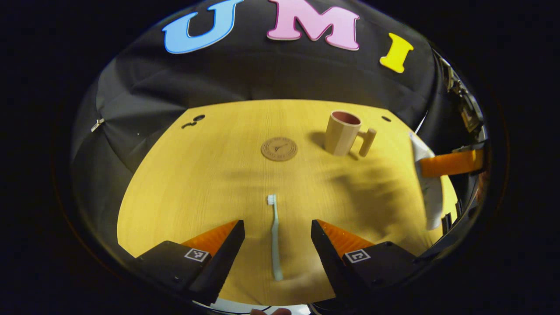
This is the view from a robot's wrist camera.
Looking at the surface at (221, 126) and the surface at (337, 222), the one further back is the surface at (221, 126).
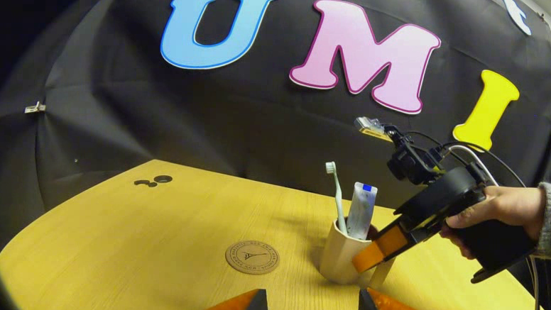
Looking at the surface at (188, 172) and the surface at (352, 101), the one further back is the surface at (188, 172).
